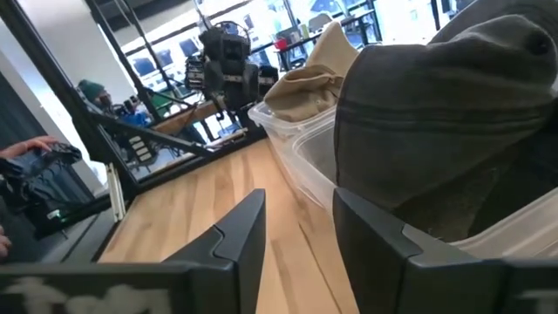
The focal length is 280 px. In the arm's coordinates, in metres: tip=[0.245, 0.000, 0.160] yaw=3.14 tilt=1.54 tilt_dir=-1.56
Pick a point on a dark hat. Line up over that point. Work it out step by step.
Dark hat: at (453, 104)
Spot straight below the gripper: below the picture
Gap right in the picture ≈ 0.083 m
Gap up in the picture ≈ 0.047 m
Picture right, in the arm's axes = (cos(yaw), sin(yaw)) = (cos(3.14), sin(3.14)) = (-1.000, 0.002)
Picture up, in the arm's axes = (-sin(yaw), cos(yaw)) = (-0.002, -1.000)
Move = gap right · picture right + gap up · picture up = 0.083 · (-1.000, 0.002) + 0.047 · (-0.002, -1.000) = (-0.083, -0.047) m
Goal = tip + move = (0.245, 0.000) + (-0.083, -0.047) = (0.162, -0.047) m
Length of the move = √((-0.083)² + (-0.047)²) = 0.095 m
Lined up already (within 0.02 m)? 0.095 ≥ 0.02, so no
